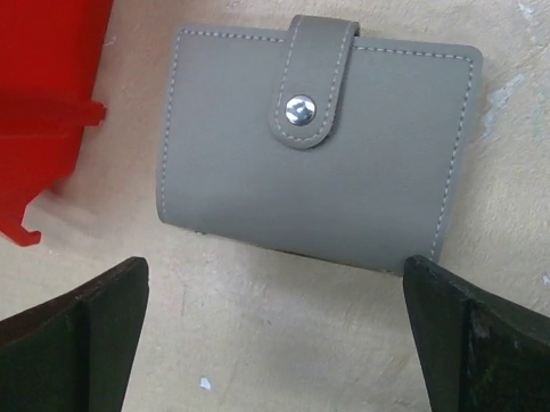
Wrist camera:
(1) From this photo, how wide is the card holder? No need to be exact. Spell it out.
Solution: four inches
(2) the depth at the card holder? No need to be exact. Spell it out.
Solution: six inches
